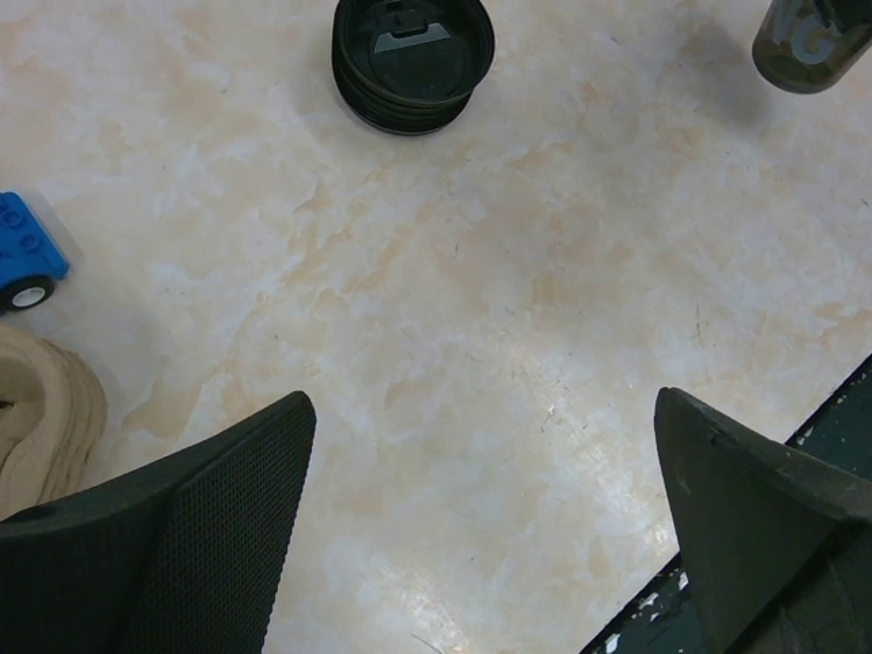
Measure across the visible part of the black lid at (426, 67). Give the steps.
Real size: about 9.2 cm
Edges: (333, 67), (488, 67)
Size in the image = 488 - 333 = 155 px
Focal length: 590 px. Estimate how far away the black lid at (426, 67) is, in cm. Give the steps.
Depth = focal length * real size / size in the image = 590 * 9.2 / 155 = 35.0 cm
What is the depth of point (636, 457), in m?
0.364
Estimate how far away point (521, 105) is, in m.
0.416
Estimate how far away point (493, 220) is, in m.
0.387
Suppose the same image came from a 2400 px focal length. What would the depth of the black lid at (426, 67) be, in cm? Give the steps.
Depth = focal length * real size / size in the image = 2400 * 9.2 / 155 = 142.5 cm
